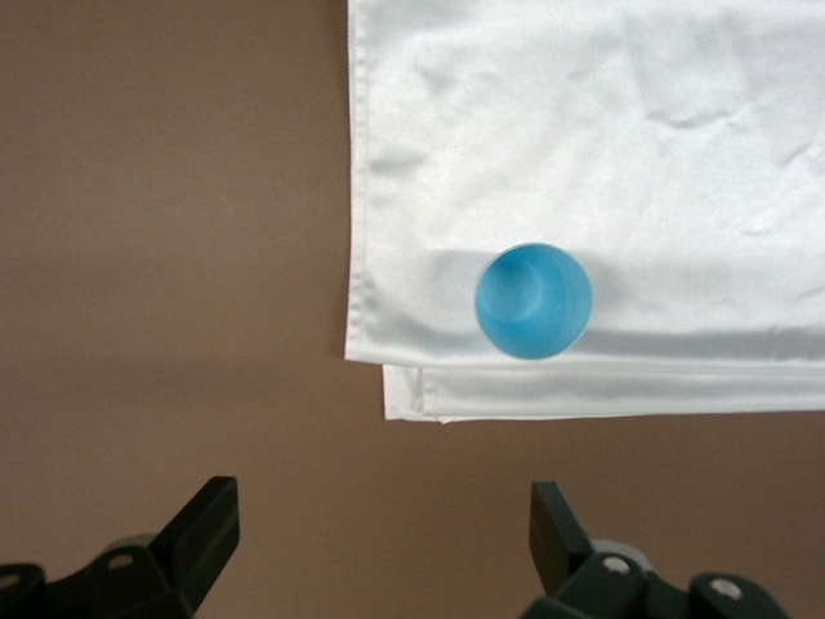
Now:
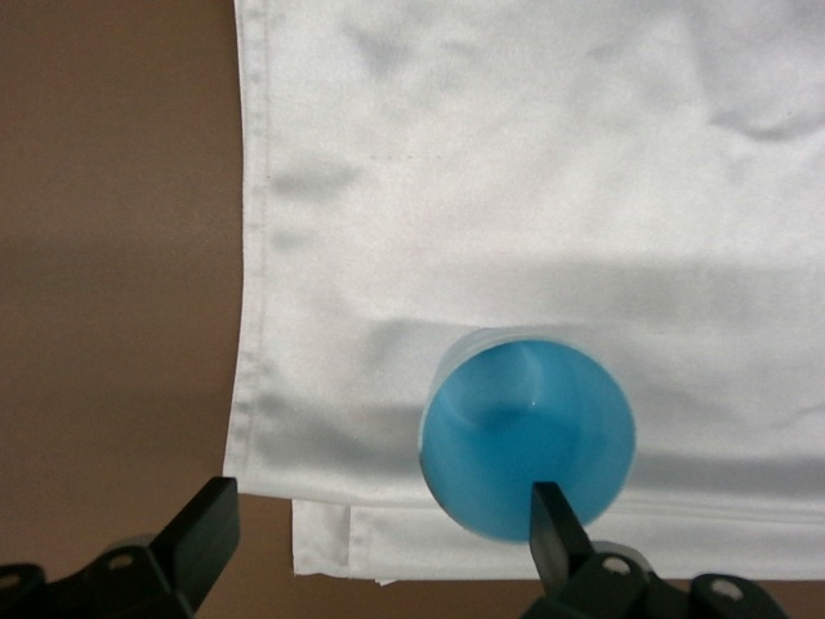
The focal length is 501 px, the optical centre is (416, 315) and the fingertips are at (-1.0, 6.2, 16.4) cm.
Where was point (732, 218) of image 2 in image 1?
[662, 179]
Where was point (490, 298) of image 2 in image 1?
[508, 235]
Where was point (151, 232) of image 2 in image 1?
[291, 200]
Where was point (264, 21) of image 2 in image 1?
[366, 65]
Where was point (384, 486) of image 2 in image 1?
[445, 355]
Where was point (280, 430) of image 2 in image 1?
[378, 321]
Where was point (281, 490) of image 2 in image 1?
[381, 358]
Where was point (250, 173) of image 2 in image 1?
[356, 160]
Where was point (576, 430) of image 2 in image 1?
[563, 309]
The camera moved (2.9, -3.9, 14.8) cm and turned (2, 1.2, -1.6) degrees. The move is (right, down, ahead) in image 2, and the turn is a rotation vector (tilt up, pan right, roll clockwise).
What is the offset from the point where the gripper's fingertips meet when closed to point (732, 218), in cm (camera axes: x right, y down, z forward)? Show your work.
Same point in image 1: (662, 179)
Lens distortion: small
Without the rotation = (662, 179) rotated by (-2, -1.2, 1.6) degrees = (650, 205)
Disparity in x = 650 - 732 = -82 px
Pixels from centre = 650 - 416 = 234 px
Depth = (focal length * move right - pixels from centre * move ahead) / disparity = (501 * 2.9 - 234 * 14.8) / (-82) = (1452.9 - 3463.2) / (-82) = -2010.3 / (-82) = 24.5 cm
Right of the camera ~ 15.6 cm
Down from the camera ~ -4.8 cm
From the fingertips = (right, down, depth) - fingertips = (15.6, -4.8, 24.5) - (-1.0, 6.2, 16.4) = (16.6, -11.0, 8.1) cm
Would closing now pinch that exact spot? no
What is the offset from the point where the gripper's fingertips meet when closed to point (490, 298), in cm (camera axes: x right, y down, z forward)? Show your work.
Same point in image 1: (508, 235)
Lens distortion: small
Without the rotation = (508, 235) rotated by (-2, -1.2, 1.6) degrees = (499, 256)
Disparity in y = 256 - 298 = -42 px
Pixels from centre = 256 - 315 = -59 px
Depth = (focal length * move down - pixels from centre * move ahead) / disparity = (501 * (-3.9) - (-59) * 14.8) / (-42) = (-1953.9 - (-873.2)) / (-42) = -1080.7 / (-42) = 25.7 cm
Right of the camera = (x - centre x) * depth / focal length = (490 - 416) * 25.7 / 501 = 3.8 cm
Down from the camera = (y - centre y) * depth / focal length = (298 - 315) * 25.7 / 501 = -0.9 cm
From the fingertips = (right, down, depth) - fingertips = (3.8, -0.9, 25.7) - (-1.0, 6.2, 16.4) = (4.8, -7.1, 9.3) cm
Would closing now pinch that exact spot? no
